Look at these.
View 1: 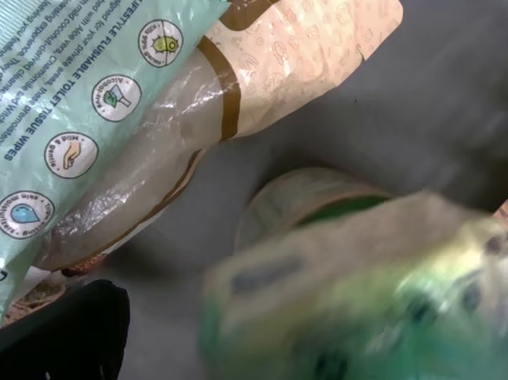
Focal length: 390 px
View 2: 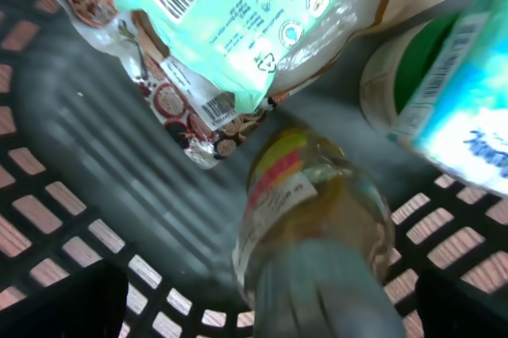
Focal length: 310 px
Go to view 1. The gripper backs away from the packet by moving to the right.
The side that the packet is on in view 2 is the right.
